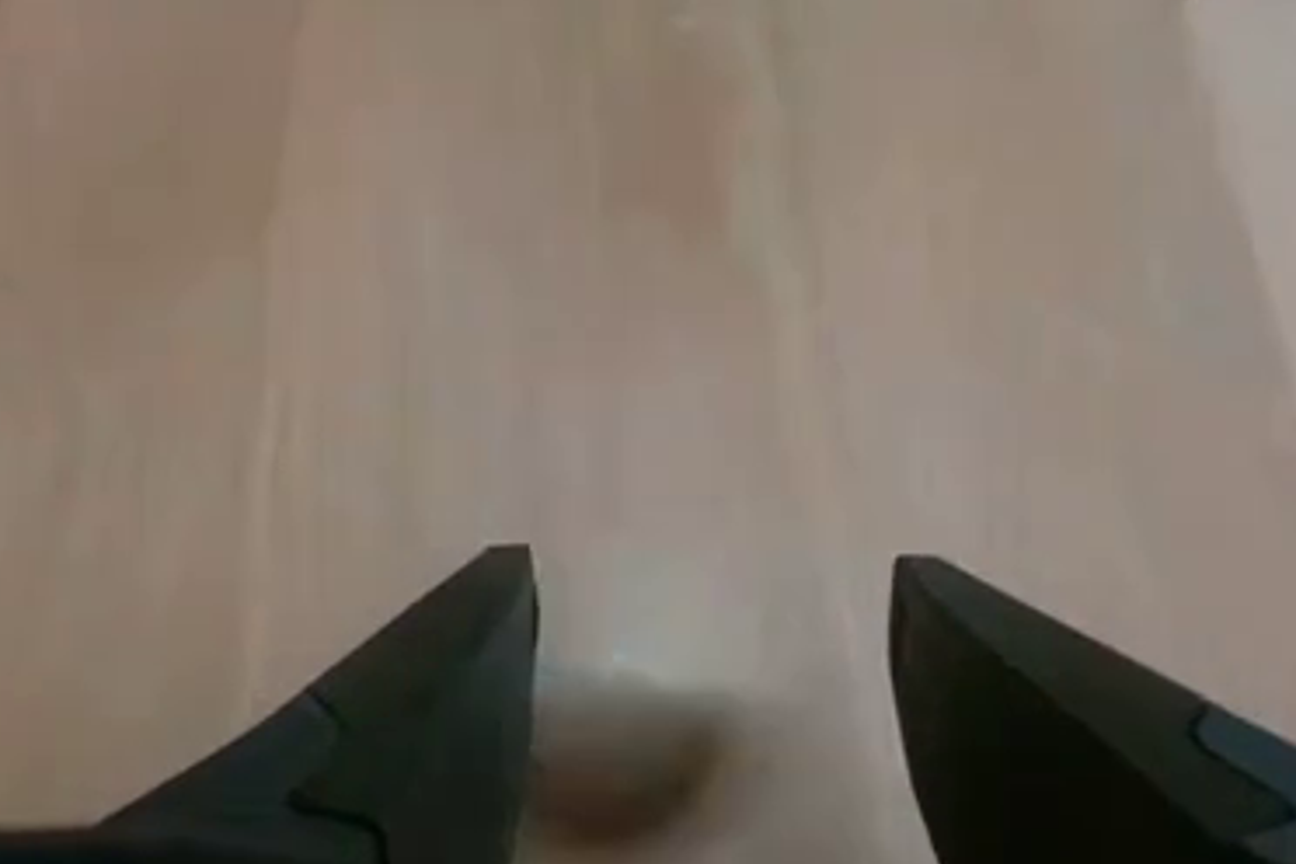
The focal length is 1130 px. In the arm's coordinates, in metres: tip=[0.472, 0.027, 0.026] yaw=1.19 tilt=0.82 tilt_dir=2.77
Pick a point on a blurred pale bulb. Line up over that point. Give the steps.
Blurred pale bulb: at (621, 750)
Where the gripper would land: (705, 668)
Error right in the picture ≈ -0.010 m
Error up in the picture ≈ -0.009 m
Picture right, in the arm's axes = (cos(yaw), sin(yaw)) = (cos(1.19), sin(1.19)) = (0.372, 0.928)
Picture up, in the arm's axes = (-sin(yaw), cos(yaw)) = (-0.928, 0.372)
Move = error right × picture right + error up × picture up = -0.010 × (0.372, 0.928) + (-0.009) × (-0.928, 0.372) = (0.005, -0.013) m
Goal = tip + move = (0.472, 0.027) + (0.005, -0.013) = (0.477, 0.014) m
Length of the move = √(0.005² + (-0.013)²) = 0.014 m
Already lined up (within 0.02 m)? 0.014 < 0.02, so yes
